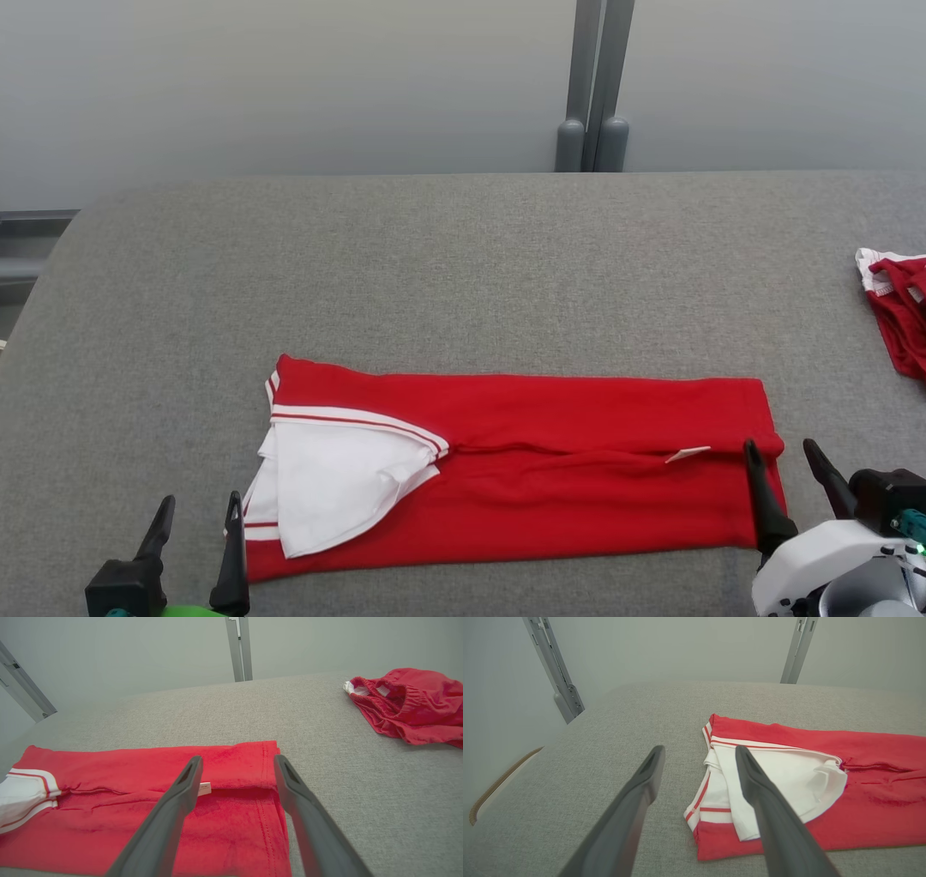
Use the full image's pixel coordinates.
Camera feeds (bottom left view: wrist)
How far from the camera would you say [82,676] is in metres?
0.790

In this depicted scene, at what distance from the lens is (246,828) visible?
16.4 cm

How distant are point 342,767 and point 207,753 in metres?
0.163

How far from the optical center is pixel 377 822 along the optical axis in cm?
15.9

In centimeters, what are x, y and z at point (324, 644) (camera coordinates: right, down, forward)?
(34.1, -36.9, 63.4)

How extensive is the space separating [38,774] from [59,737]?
0.181 m

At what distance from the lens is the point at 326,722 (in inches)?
10.23

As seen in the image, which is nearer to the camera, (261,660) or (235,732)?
(235,732)

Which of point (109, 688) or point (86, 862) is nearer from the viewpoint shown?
point (86, 862)

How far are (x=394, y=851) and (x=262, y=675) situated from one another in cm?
70.0

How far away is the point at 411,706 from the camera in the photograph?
0.201 metres

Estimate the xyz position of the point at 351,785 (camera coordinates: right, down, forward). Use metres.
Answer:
(0.128, 0.042, 0.186)

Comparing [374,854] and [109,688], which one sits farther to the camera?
[109,688]

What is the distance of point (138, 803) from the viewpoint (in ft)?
0.653

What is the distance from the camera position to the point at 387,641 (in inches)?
23.80

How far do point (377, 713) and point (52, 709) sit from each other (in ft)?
4.314

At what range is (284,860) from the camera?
0.474 feet
